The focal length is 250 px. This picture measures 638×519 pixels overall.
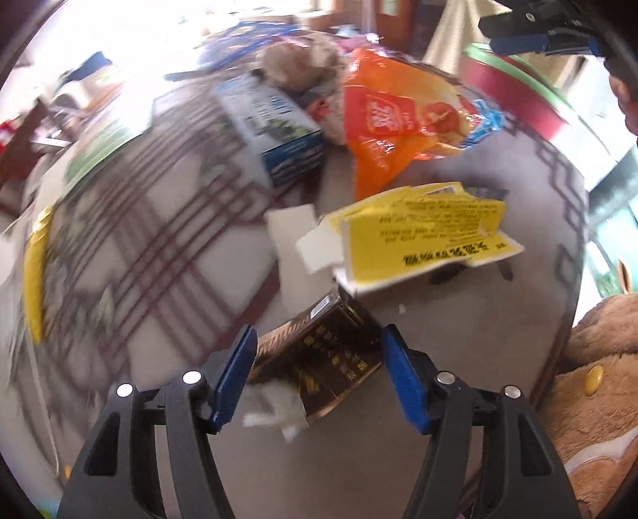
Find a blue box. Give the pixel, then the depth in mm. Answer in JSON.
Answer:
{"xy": [275, 124], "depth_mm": 150}

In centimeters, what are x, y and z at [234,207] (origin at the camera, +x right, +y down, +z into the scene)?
(-6.4, -4.7, 17.3)

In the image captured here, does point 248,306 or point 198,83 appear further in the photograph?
point 198,83

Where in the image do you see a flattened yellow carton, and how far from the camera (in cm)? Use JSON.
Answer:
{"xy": [423, 236], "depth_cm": 11.0}

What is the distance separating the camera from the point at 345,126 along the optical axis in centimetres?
13.0

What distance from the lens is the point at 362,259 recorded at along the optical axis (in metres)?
0.104

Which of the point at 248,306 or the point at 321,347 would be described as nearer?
the point at 321,347

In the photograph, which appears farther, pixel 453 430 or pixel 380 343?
pixel 380 343

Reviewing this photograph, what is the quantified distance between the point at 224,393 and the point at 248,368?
25mm

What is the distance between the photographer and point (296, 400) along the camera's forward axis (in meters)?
0.119

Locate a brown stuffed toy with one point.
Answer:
(598, 379)

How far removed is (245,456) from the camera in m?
0.116

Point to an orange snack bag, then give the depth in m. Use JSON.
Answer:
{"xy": [383, 124], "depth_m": 0.127}

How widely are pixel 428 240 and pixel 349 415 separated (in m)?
0.105

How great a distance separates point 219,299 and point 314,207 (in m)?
0.090

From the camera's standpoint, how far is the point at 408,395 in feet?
0.247

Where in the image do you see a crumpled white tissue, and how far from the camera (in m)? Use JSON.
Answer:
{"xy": [275, 411], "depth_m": 0.125}

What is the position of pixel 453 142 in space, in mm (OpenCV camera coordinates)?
(94, -89, 137)

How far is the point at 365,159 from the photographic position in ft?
0.466

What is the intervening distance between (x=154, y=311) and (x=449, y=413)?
184mm

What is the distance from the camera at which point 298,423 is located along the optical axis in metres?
0.121

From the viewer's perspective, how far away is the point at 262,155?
140 mm
